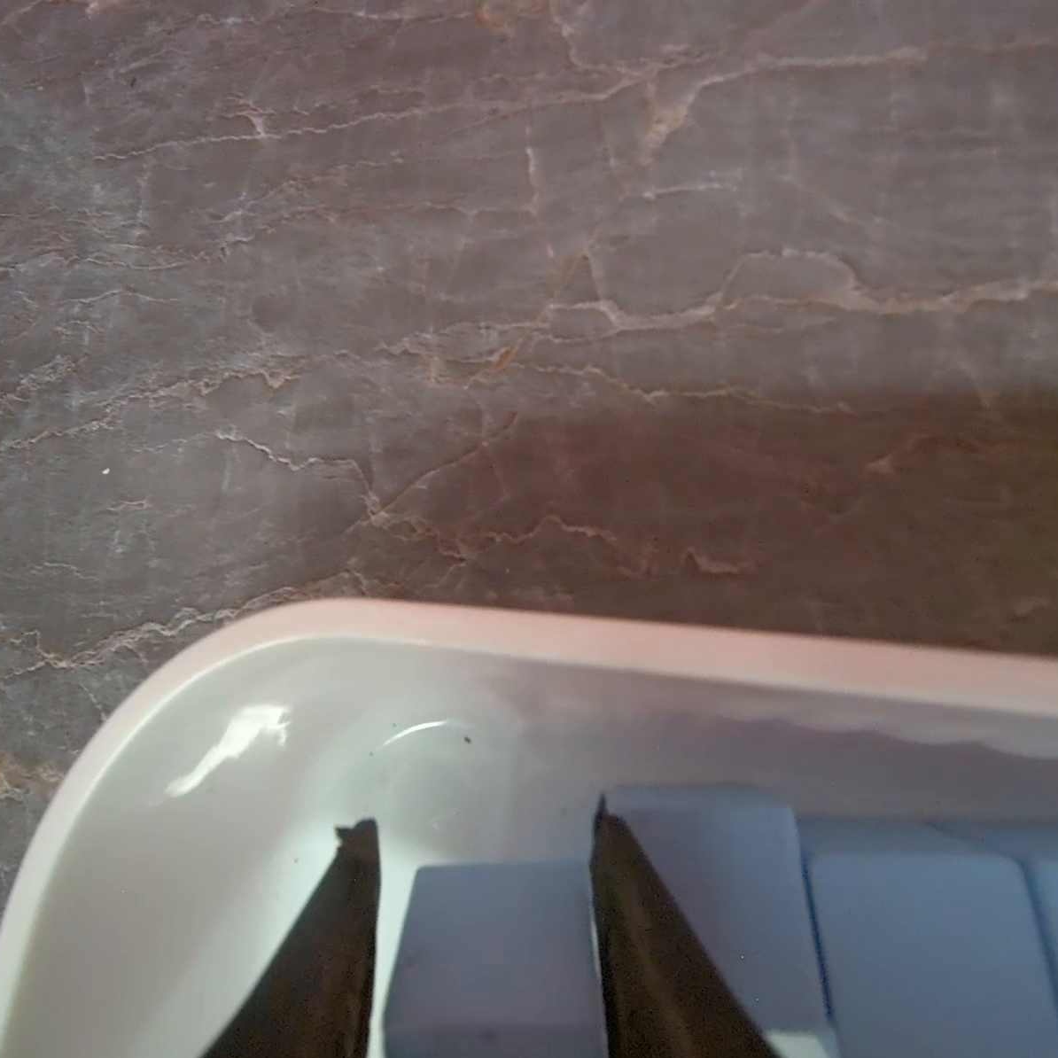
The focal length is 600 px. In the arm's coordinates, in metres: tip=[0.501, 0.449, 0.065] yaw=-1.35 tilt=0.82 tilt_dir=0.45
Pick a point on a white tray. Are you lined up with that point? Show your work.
White tray: pixel (468, 636)
Going straight down, the gripper lands at: (481, 861)
Offset right in the picture ≈ 0.004 m
Offset up in the picture ≈ 0.029 m
Picture right, in the arm's axes = (cos(yaw), sin(yaw)) = (cos(-1.35), sin(-1.35)) = (0.219, -0.976)
Picture up, in the arm's axes = (-sin(yaw), cos(yaw)) = (0.976, 0.219)
Move = offset right × picture right + offset up × picture up = 0.004 × (0.219, -0.976) + 0.029 × (0.976, 0.219) = (0.029, 0.002) m
Goal = tip + move = (0.501, 0.449) + (0.029, 0.002) = (0.530, 0.451) m
Length of the move = √(0.029² + 0.002²) = 0.029 m
Lined up (within 0.02 m)? 0.029 ≥ 0.02, so no
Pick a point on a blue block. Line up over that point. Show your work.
Blue block: pixel (493, 950)
Going straight down, the gripper lands at: (481, 861)
Offset right in the picture ≈ 0.005 m
Offset up in the picture ≈ -0.008 m
Picture right, in the arm's axes = (cos(yaw), sin(yaw)) = (cos(-1.35), sin(-1.35)) = (0.219, -0.976)
Picture up, in the arm's axes = (-sin(yaw), cos(yaw)) = (0.976, 0.219)
Move = offset right × picture right + offset up × picture up = 0.005 × (0.219, -0.976) + (-0.008) × (0.976, 0.219) = (-0.007, -0.007) m
Goal = tip + move = (0.501, 0.449) + (-0.007, -0.007) = (0.494, 0.442) m
Length of the move = √((-0.007)² + (-0.007)²) = 0.010 m
Lined up already (within 0.02 m)? 0.010 < 0.02, so yes
